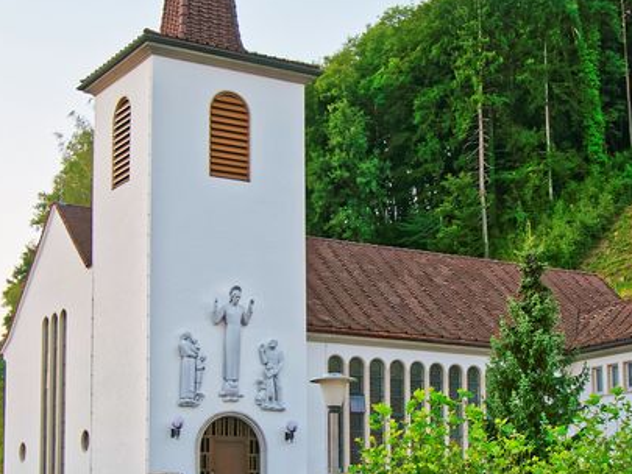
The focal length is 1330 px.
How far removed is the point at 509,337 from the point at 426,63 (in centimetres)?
3956

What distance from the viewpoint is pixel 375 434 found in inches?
1332

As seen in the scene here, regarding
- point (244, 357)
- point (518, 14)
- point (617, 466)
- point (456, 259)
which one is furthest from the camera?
point (518, 14)

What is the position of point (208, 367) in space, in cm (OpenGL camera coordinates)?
(-240, -292, -2991)

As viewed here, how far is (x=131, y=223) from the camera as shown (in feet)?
101

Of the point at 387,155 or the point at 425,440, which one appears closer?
the point at 425,440

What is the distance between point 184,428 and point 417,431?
1224 centimetres

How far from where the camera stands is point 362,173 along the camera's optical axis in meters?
65.0

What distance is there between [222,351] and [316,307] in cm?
419

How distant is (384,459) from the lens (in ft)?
58.2

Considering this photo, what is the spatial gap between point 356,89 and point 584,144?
42.1ft

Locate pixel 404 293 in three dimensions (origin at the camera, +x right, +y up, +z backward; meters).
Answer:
(2.50, -1.60, -37.11)

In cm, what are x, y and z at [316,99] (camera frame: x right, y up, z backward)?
(2, 738, -7127)

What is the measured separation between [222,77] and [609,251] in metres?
37.4

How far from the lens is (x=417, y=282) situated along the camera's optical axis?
125 ft

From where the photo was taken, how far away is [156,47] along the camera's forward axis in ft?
101

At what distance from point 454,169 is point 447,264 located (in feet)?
97.5

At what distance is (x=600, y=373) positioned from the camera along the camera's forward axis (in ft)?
129

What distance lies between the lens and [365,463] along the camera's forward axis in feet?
58.3

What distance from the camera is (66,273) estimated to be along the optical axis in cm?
3422

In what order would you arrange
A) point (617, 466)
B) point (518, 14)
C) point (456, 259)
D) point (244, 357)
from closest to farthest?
point (617, 466) < point (244, 357) < point (456, 259) < point (518, 14)

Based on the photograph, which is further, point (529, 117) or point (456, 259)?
point (529, 117)

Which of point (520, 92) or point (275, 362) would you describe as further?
point (520, 92)
